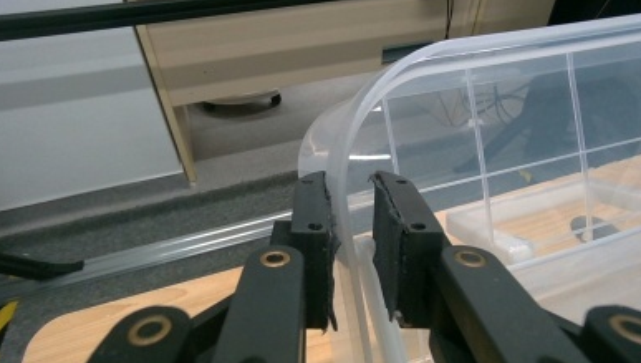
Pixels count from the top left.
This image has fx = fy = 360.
Find the distance between the surface at (67, 201) and the camera.
(1) 224.0 cm (2) 131.4 cm (3) 77.1 cm
2
Of the two, the surface at (118, 297) and the surface at (106, 198), which is closest to the camera?
(1) the surface at (118, 297) (2) the surface at (106, 198)
1
Not the pixel distance, the real one: how far is the surface at (131, 78) from the surface at (118, 297)?
(1) 64.6 cm (2) 94.4 cm
1
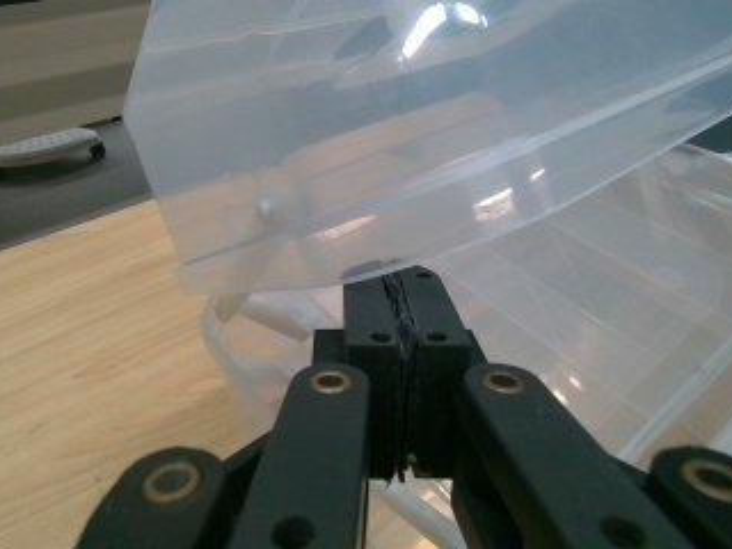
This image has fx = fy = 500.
Find the distance between the surface at (104, 51) and the camera.
(1) 197.9 cm (2) 120.2 cm
2
Of the two, the surface at (67, 300) and the surface at (19, 479), which is closest to the camera?
(1) the surface at (67, 300) (2) the surface at (19, 479)
2
Not the pixel distance, the real one: how far is the surface at (104, 51) from the surface at (10, 355)?
(1) 115.0 cm (2) 55.8 cm
1
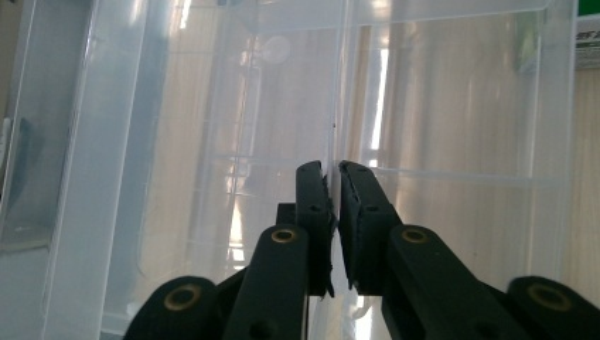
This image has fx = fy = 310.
Find the distance between the surface at (583, 119) and the camera.
(1) 22.7 cm (2) 5.7 cm (3) 11.3 cm (4) 45.3 cm
1
Not the pixel distance, the real one: how far is the surface at (583, 119) from the surface at (582, 89)?
(1) 3.4 cm (2) 2.3 cm
2
